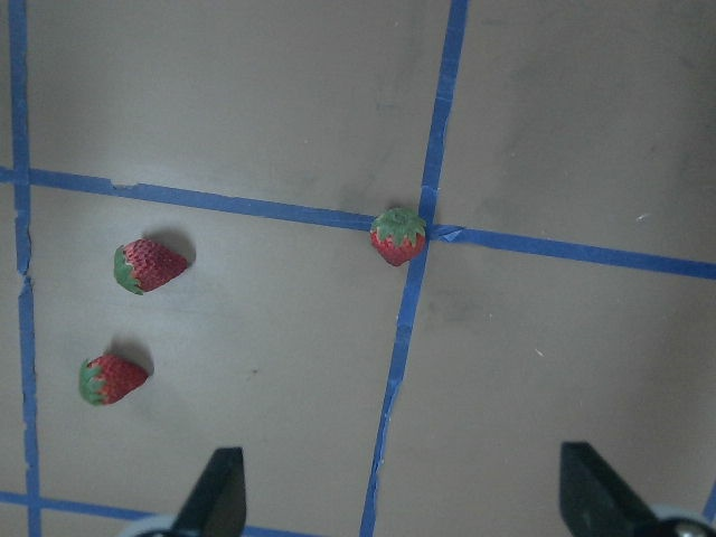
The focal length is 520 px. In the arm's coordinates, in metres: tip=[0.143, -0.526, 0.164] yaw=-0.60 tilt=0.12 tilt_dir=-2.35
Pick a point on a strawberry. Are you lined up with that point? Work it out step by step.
Strawberry: at (398, 228)
Spot straight below the gripper: (386, 303)
Error right in the picture ≈ 0.006 m
Error up in the picture ≈ 0.051 m
Picture right, in the arm's axes = (cos(yaw), sin(yaw)) = (cos(-0.60), sin(-0.60)) = (0.825, -0.565)
Picture up, in the arm's axes = (-sin(yaw), cos(yaw)) = (0.565, 0.825)
Move = error right · picture right + error up · picture up = 0.006 · (0.825, -0.565) + 0.051 · (0.565, 0.825) = (0.034, 0.039) m
Goal = tip + move = (0.143, -0.526) + (0.034, 0.039) = (0.177, -0.487) m
Distance to move = √(0.034² + 0.039²) = 0.052 m
Lined up (within 0.02 m)? 0.052 ≥ 0.02, so no
